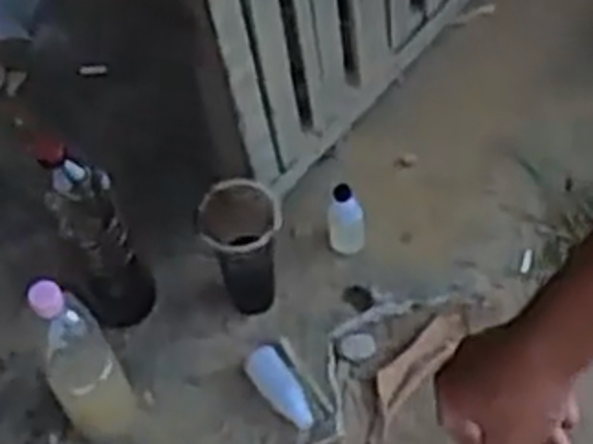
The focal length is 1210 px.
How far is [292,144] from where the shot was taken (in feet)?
4.547

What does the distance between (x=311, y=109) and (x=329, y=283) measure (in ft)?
0.685

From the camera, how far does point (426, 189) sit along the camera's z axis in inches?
60.57

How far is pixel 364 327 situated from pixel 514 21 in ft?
1.698

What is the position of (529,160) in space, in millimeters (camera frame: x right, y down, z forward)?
(293, -77, 1533)

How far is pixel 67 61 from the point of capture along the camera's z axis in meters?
1.677

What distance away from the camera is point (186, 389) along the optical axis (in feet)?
4.481

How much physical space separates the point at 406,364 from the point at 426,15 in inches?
17.71

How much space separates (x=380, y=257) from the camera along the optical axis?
1438 millimetres

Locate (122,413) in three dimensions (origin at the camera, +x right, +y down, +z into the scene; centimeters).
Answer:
(-19.7, 21.7, 135.5)

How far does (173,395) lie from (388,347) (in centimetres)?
25.9

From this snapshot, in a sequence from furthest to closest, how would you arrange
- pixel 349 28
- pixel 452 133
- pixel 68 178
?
pixel 452 133 → pixel 349 28 → pixel 68 178

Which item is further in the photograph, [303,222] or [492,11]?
[492,11]

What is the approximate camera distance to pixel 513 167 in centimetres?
152.2

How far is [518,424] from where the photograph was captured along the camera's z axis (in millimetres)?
694

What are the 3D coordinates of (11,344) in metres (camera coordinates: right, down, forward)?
(-0.342, 0.147, 1.436)

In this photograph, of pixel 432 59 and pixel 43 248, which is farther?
pixel 432 59

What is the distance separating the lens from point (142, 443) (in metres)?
1.340

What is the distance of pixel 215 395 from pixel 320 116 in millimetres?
343

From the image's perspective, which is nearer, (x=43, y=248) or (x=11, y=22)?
(x=43, y=248)

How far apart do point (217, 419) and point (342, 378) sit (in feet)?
0.528

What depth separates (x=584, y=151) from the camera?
1549mm

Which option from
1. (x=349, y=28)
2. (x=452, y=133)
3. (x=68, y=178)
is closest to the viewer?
(x=68, y=178)
